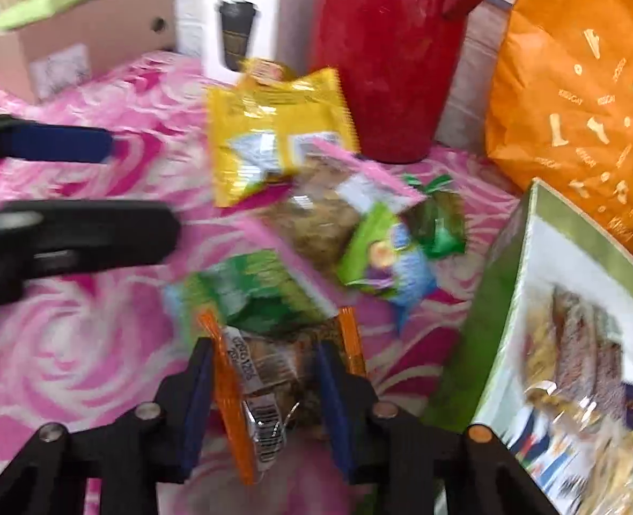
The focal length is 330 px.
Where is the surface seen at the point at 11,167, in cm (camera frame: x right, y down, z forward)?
(-29.1, -9.3, 20.9)

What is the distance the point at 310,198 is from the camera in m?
0.165

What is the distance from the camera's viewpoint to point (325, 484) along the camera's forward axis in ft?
0.408

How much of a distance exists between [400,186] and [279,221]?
7.7cm

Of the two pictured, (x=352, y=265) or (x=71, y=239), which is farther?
(x=352, y=265)

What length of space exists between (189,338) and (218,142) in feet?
0.438

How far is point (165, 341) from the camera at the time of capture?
5.91 inches

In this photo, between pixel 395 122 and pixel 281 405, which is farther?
pixel 395 122

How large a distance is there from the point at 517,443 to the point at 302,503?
0.307 feet

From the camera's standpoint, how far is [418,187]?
205mm

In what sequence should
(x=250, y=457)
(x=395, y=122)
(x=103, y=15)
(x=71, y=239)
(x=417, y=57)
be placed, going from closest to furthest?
1. (x=71, y=239)
2. (x=250, y=457)
3. (x=417, y=57)
4. (x=395, y=122)
5. (x=103, y=15)

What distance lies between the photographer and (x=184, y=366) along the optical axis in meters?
0.145

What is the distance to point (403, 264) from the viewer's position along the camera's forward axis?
16.4 cm

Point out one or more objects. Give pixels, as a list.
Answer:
- orange-edged snack packet [273,389]

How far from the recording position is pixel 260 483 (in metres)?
0.120

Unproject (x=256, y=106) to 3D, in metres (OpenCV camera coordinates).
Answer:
(-0.036, -0.099, 0.197)

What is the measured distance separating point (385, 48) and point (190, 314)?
0.745 ft

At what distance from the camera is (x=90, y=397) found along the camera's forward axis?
0.124m
